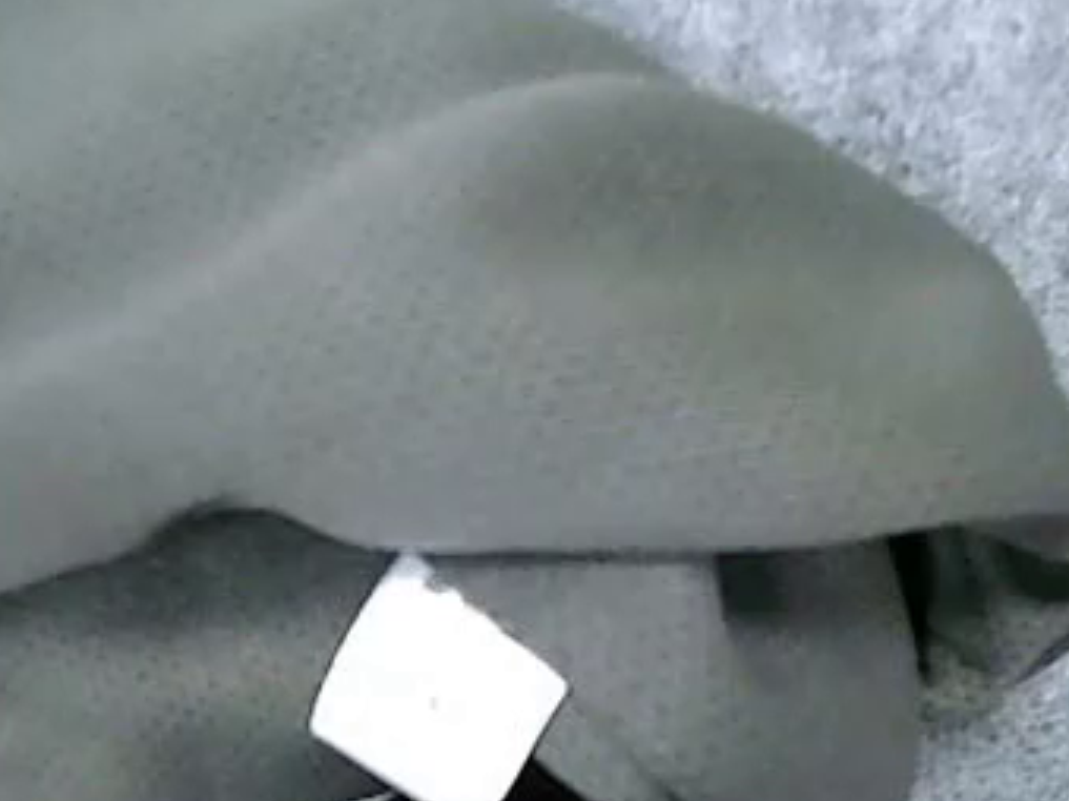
the white tag width estimate = 21 mm.
the grey shirt distance to camera = 121 mm.
depth at the white tag = 137 mm.
